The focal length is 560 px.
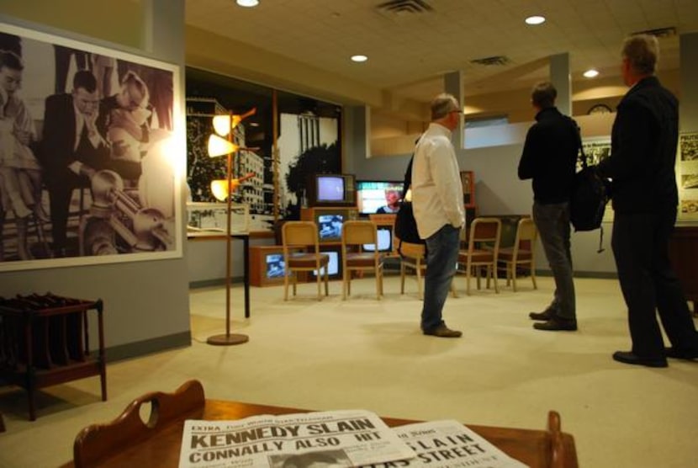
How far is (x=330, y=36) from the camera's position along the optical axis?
723cm

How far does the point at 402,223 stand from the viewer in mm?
4129

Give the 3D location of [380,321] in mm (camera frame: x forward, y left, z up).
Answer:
(4586, -256, -714)

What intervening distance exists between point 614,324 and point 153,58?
3811 millimetres

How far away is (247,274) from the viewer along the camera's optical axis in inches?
185

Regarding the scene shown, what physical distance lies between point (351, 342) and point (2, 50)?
2.65 m

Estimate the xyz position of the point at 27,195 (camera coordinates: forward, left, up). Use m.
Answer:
(3.00, 1.71, 0.20)

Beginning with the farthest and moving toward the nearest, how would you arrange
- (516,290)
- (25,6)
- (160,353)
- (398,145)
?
(398,145) → (516,290) → (25,6) → (160,353)

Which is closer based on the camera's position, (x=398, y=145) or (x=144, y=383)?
(x=144, y=383)

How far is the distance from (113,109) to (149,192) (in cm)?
54

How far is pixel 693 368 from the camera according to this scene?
2988 millimetres

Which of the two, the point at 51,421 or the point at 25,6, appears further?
the point at 25,6

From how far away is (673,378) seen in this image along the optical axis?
2.82 m

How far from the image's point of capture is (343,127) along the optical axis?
32.4ft

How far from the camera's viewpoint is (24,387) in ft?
8.16

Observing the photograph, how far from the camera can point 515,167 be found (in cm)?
842

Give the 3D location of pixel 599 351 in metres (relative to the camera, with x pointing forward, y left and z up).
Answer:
(3.42, -1.52, -0.71)

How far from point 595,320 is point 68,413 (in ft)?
12.3

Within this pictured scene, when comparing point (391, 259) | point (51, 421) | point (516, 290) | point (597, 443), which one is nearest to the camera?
point (597, 443)

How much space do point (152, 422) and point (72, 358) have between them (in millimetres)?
1936

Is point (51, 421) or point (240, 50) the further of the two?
point (240, 50)

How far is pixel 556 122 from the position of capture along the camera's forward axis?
389cm

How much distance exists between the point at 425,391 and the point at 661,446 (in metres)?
1.02
